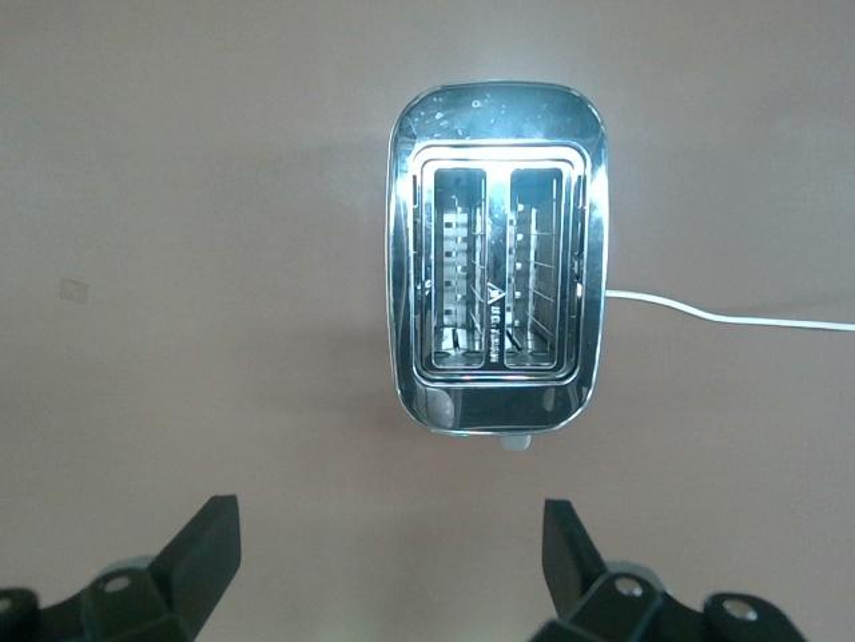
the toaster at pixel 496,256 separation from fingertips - 23.7 cm
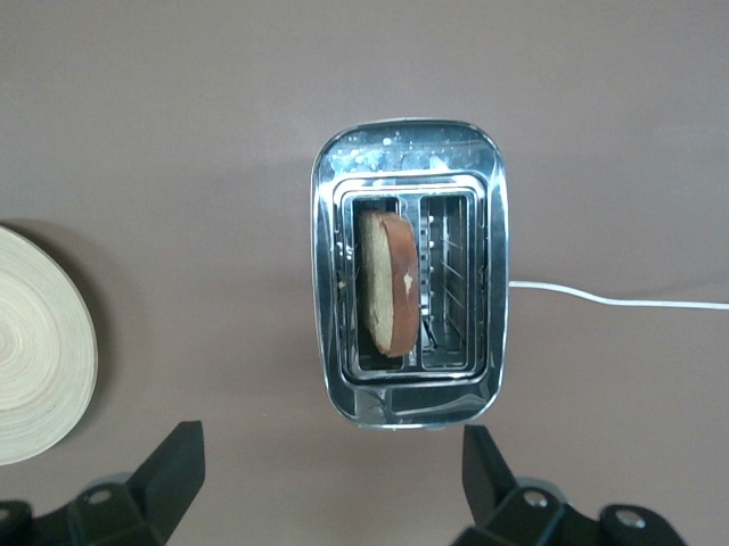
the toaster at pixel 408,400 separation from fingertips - 20.7 cm
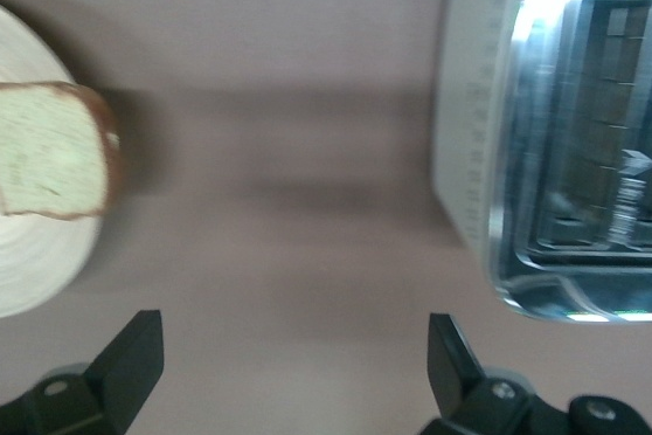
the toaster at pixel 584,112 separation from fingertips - 19.2 cm
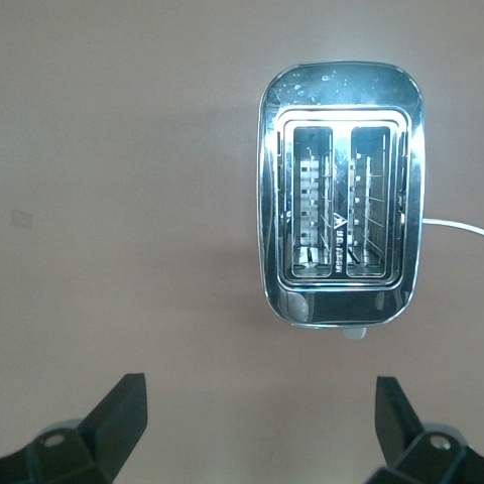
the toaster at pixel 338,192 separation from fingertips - 23.7 cm
